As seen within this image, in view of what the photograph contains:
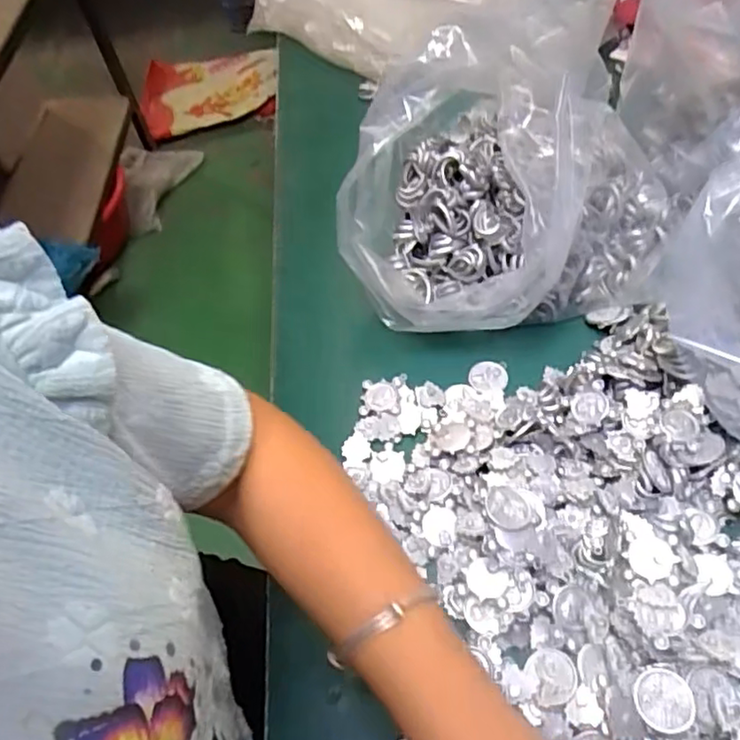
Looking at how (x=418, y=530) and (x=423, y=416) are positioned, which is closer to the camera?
(x=418, y=530)

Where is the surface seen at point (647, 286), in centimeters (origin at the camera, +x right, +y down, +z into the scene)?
(21.5, -6.5, 48.9)

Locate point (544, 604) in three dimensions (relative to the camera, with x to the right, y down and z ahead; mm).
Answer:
(102, 137, 369)

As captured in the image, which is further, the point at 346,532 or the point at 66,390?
the point at 346,532

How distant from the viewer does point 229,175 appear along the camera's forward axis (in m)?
1.827

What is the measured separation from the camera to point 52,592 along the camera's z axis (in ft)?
0.664

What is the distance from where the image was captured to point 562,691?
1.143 ft

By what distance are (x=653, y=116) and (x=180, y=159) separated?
5.181 feet

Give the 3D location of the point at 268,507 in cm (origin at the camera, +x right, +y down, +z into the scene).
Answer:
(-5.2, 7.0, 32.3)

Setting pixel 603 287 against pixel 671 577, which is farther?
pixel 603 287

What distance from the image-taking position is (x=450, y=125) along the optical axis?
1.707ft

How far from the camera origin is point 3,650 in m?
0.184

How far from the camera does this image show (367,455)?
0.450 meters

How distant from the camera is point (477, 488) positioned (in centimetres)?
41.7

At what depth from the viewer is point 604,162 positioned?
1.685ft

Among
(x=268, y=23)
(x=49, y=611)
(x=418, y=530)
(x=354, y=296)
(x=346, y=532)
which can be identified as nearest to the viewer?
(x=49, y=611)

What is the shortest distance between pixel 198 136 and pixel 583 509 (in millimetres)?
1859

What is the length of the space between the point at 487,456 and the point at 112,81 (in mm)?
1917

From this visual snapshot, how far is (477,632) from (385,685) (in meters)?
0.096

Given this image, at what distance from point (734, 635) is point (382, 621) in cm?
20.8

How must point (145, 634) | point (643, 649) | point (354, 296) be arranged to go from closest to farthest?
1. point (145, 634)
2. point (643, 649)
3. point (354, 296)

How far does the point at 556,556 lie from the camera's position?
0.379 meters

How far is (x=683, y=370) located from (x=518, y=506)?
0.516ft
